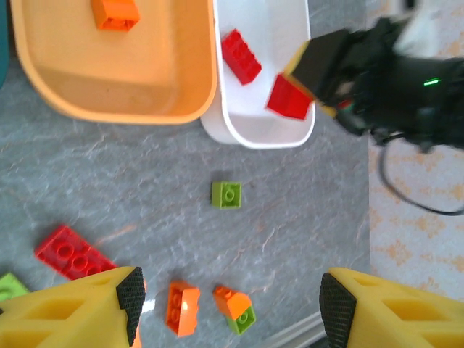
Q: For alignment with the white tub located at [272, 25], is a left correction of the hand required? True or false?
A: False
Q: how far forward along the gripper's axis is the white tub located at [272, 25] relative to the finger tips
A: About 40.5cm
